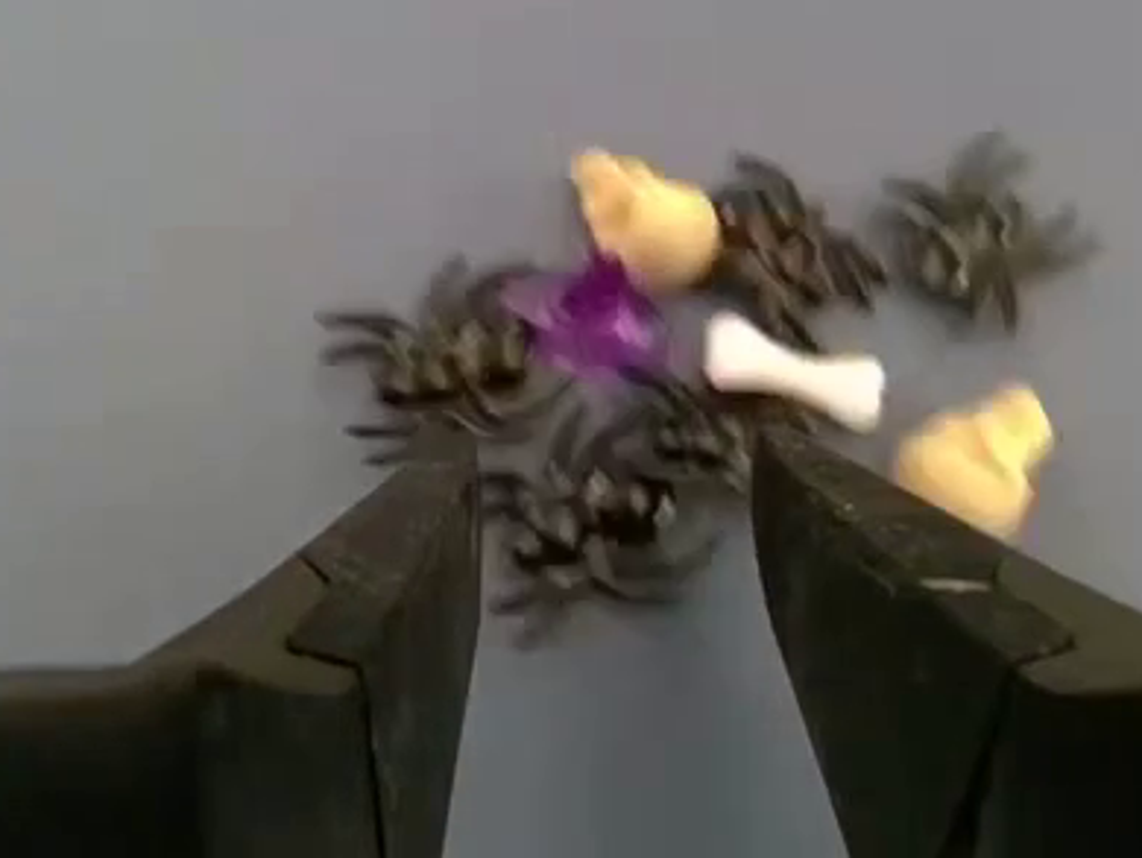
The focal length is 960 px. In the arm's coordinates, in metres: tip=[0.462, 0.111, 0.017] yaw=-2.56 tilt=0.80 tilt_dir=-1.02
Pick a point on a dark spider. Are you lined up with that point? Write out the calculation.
Dark spider: pixel (584, 516)
Spot straight below the gripper: (605, 517)
Offset right in the picture ~ -0.003 m
Offset up in the picture ~ -0.001 m
Picture right, in the arm's axes = (cos(yaw), sin(yaw)) = (cos(-2.56), sin(-2.56)) = (-0.836, -0.549)
Picture up, in the arm's axes = (-sin(yaw), cos(yaw)) = (0.549, -0.836)
Move = offset right * picture right + offset up * picture up = -0.003 * (-0.836, -0.549) + (-0.001) * (0.549, -0.836) = (0.002, 0.002) m
Target = tip + move = (0.462, 0.111) + (0.002, 0.002) = (0.464, 0.113) m
Length of the move = sqrt(0.002**2 + 0.002**2) = 0.003 m
Lined up (within 0.02 m)? 0.003 < 0.02, so yes
